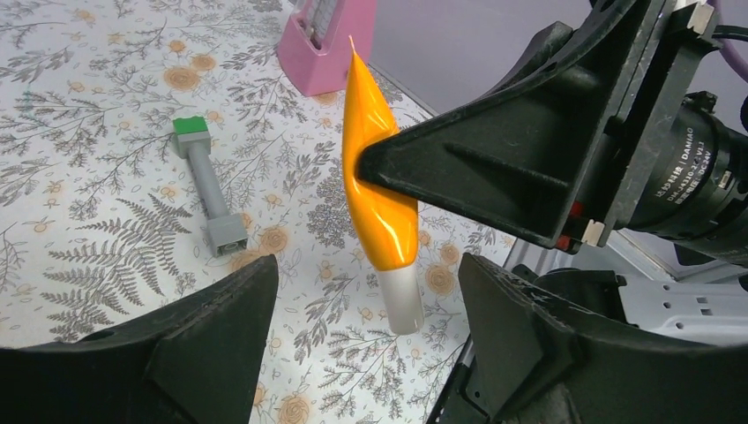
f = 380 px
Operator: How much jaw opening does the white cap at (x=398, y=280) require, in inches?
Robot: approx. 0.6 in
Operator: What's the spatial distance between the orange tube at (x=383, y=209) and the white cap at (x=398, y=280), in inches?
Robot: approx. 1.1 in
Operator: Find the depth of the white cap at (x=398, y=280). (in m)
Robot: approx. 0.150 m
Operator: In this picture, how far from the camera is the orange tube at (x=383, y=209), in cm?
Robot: approx. 14.8 cm
